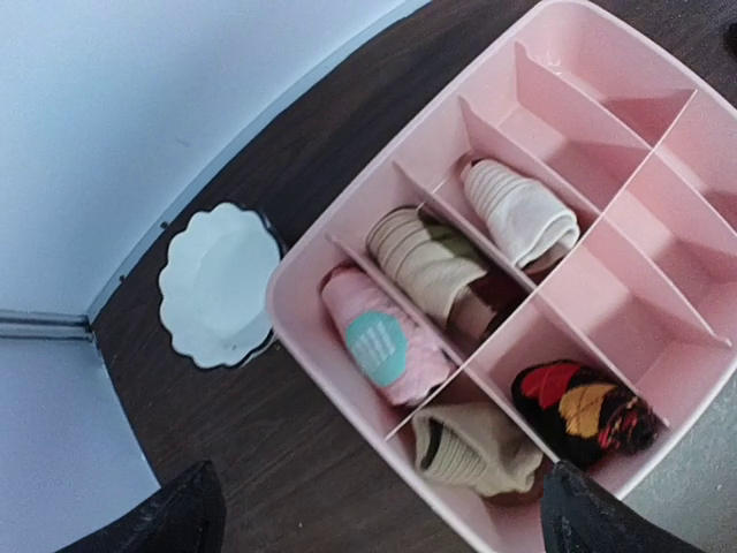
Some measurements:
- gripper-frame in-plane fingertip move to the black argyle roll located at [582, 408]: Right by 111 millimetres, down by 51 millimetres.
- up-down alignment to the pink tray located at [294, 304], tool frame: Down by 25 millimetres.
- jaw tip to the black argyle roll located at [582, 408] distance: 147 millimetres.
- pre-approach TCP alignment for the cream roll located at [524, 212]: Right by 83 millimetres, up by 39 millimetres.
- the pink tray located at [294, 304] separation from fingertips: 170 millimetres.
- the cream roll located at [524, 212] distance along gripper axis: 152 millimetres.
